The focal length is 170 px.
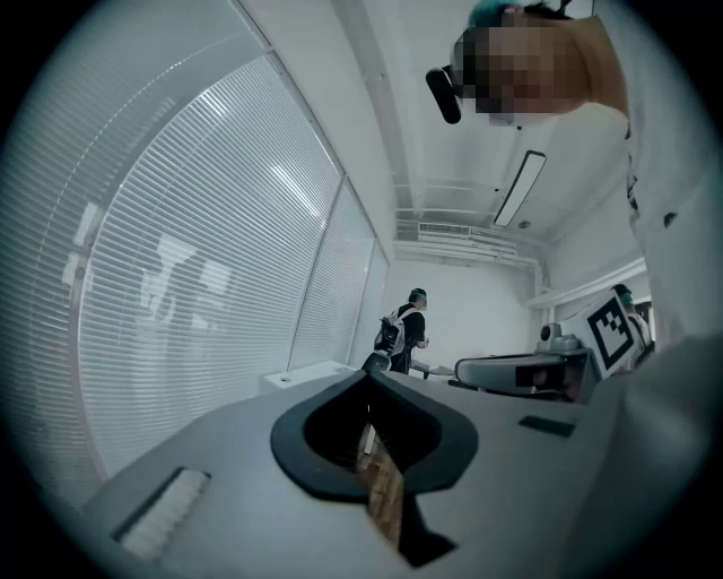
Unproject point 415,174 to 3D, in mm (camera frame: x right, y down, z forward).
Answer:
(773, -1703, 2213)

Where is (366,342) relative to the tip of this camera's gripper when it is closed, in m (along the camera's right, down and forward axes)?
(0.044, 0.805, 2.546)

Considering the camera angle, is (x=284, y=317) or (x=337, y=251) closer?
(x=284, y=317)

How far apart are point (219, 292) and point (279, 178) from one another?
64.9 cm

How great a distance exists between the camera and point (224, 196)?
1.747ft

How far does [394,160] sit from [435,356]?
337.7cm

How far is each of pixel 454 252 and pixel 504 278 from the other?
1337mm

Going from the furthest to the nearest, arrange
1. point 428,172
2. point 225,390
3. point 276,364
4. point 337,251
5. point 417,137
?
point 428,172
point 417,137
point 337,251
point 276,364
point 225,390

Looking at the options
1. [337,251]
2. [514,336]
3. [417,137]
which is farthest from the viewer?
[514,336]

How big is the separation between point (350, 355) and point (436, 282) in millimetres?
2256

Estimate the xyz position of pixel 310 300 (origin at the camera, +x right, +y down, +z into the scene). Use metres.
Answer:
(-0.382, 0.084, 1.187)

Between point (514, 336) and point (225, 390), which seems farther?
point (514, 336)

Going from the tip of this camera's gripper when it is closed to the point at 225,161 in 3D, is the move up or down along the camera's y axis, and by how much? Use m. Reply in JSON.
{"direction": "up", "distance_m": 0.575}

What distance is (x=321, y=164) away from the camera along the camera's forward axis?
3.400ft

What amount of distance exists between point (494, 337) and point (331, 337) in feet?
10.25

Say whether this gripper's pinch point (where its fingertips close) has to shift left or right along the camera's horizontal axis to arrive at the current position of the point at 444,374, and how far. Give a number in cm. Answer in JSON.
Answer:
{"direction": "right", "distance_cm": 114.6}

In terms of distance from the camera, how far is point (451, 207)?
103.80 inches

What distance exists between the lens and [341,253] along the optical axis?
1.51 m

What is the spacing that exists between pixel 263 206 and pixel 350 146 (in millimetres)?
1052

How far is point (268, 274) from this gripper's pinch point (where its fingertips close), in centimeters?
90.1

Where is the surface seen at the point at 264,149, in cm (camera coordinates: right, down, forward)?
(-48.2, -68.1, 62.9)

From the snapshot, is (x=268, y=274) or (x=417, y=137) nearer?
(x=268, y=274)

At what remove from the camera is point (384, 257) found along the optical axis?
2.91 m

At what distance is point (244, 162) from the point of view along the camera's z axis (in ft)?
1.84

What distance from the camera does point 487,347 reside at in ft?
9.04

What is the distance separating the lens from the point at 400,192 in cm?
266.0

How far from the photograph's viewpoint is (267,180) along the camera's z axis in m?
0.70
